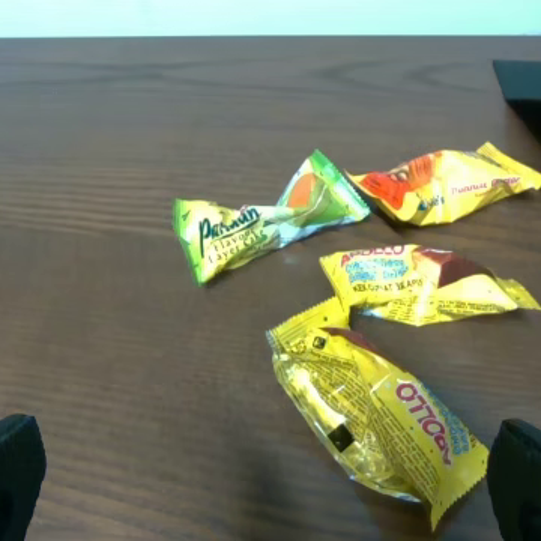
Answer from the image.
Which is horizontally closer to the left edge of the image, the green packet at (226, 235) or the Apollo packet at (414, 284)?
The green packet
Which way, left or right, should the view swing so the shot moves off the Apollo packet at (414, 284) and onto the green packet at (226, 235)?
Left
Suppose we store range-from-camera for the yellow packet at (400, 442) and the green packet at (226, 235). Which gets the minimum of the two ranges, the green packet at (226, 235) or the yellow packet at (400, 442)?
The yellow packet
